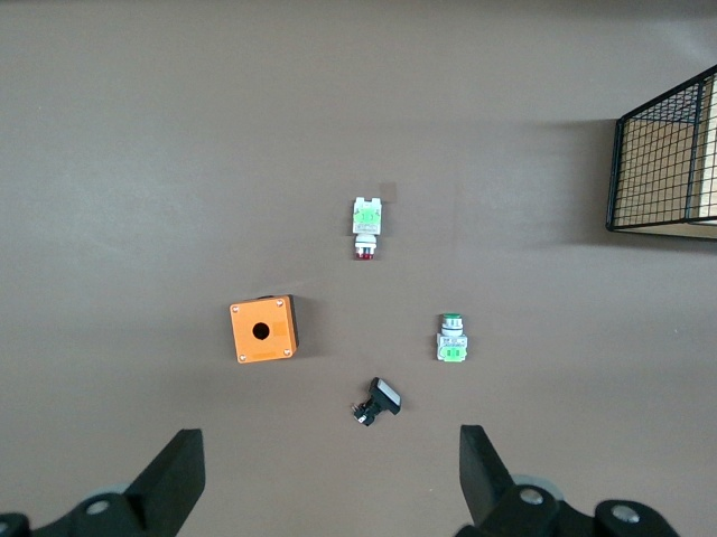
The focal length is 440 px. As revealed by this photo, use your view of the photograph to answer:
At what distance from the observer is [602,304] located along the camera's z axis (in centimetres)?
61.2

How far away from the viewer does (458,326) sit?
1.940ft

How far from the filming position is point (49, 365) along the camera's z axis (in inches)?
24.39

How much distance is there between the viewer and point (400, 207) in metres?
0.608

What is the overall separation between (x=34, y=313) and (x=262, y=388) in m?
0.345

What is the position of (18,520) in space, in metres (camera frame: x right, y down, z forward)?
(-0.078, 0.056, 0.098)

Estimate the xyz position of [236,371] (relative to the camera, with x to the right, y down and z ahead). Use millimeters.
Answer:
(-179, 141, 619)

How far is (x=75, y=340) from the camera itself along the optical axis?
618 millimetres

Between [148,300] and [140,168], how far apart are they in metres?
0.187

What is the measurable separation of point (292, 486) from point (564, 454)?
1.296 ft

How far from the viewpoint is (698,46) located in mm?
595

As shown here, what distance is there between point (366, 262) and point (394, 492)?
337mm

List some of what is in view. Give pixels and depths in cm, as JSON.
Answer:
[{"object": "orange box", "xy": [263, 329], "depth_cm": 56.2}]

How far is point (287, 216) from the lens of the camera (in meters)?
0.609

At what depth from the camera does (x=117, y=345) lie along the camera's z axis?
618mm

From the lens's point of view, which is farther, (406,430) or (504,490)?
(406,430)

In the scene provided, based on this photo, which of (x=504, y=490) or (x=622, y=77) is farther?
(x=622, y=77)
